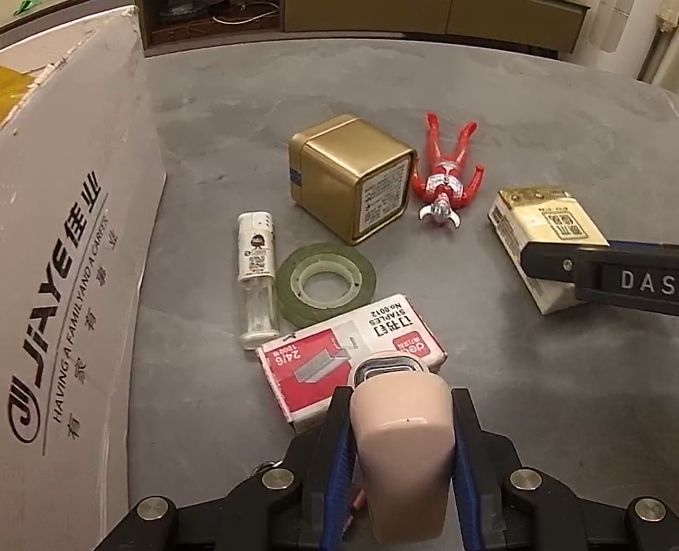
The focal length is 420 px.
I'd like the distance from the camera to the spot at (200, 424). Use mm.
approx. 162 mm
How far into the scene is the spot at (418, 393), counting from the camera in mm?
approx. 92 mm
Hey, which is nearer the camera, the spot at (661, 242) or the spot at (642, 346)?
the spot at (642, 346)
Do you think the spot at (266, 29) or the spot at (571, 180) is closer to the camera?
the spot at (571, 180)
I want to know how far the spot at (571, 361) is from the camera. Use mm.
approx. 182 mm
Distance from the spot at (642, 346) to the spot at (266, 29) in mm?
approx. 1455 mm
